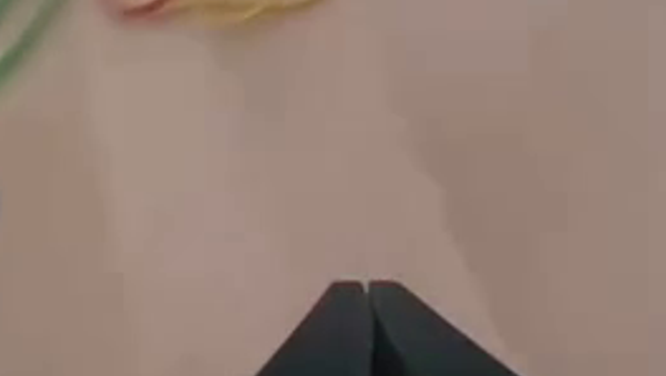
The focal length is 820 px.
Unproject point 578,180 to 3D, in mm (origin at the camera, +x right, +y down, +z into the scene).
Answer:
(69, -2, 237)

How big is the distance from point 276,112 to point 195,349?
0.264 feet

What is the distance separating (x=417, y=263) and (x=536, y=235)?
0.110ft

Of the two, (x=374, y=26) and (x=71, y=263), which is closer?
(x=71, y=263)

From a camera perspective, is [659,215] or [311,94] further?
[311,94]

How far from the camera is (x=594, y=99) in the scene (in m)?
0.250

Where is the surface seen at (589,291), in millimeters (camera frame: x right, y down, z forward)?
(67, 27, 220)

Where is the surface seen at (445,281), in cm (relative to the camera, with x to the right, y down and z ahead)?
(3.0, 2.5, 22.6)

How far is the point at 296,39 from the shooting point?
0.275 metres

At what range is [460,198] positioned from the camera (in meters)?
0.238

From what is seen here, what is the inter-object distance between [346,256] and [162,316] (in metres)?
0.055

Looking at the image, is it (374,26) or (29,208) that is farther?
(374,26)

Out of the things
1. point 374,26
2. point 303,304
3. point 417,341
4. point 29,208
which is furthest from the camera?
point 374,26

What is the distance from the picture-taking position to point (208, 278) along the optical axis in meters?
0.234

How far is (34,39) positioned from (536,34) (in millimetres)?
174

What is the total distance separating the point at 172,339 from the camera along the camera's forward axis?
226 mm

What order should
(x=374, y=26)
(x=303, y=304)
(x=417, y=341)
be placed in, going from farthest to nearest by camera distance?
1. (x=374, y=26)
2. (x=303, y=304)
3. (x=417, y=341)

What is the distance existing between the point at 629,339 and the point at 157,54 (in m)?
0.173

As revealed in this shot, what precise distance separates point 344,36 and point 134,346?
0.121 meters

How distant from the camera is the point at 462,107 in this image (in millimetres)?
254

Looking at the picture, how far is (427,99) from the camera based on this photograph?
257 millimetres

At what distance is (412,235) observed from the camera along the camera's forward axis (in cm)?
23.4

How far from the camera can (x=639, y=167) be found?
23.7cm
